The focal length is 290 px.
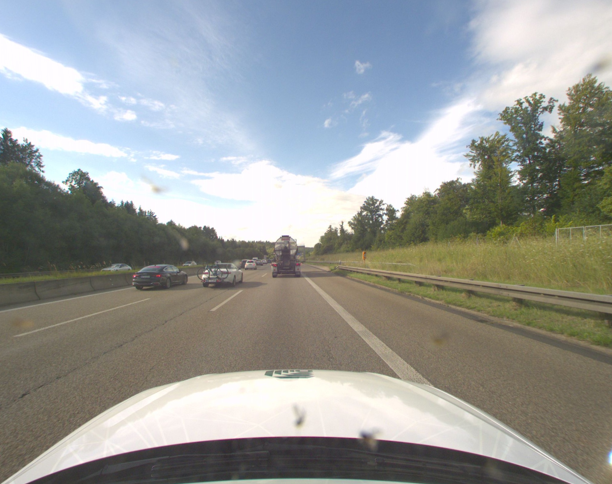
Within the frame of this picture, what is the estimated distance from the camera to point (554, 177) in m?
55.4

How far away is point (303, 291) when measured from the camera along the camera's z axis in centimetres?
1373

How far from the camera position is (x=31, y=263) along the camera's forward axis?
114ft

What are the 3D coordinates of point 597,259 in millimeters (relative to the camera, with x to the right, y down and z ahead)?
(8958, 578, 9782)

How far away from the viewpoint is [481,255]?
56.2 ft

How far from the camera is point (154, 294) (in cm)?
1346

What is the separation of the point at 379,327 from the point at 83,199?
182 ft

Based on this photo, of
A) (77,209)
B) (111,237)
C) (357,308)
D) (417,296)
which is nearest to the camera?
(357,308)

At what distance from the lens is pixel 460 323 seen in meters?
6.76

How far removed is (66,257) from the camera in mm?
40447

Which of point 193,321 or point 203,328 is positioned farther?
point 193,321

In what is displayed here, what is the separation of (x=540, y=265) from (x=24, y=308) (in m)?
19.1

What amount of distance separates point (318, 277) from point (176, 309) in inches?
630

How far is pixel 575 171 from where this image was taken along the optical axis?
4964 cm

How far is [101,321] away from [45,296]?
7779 mm

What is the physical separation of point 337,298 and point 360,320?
12.5ft

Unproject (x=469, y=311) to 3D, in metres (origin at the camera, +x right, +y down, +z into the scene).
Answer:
(4.45, 1.90, 8.33)

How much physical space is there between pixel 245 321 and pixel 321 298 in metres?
4.67

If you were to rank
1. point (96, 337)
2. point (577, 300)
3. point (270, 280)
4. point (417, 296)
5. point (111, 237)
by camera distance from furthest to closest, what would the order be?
point (111, 237), point (270, 280), point (417, 296), point (577, 300), point (96, 337)

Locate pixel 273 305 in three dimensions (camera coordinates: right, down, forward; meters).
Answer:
(-1.12, 2.10, 9.64)

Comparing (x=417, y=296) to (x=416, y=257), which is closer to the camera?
(x=417, y=296)

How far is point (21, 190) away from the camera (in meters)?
33.5
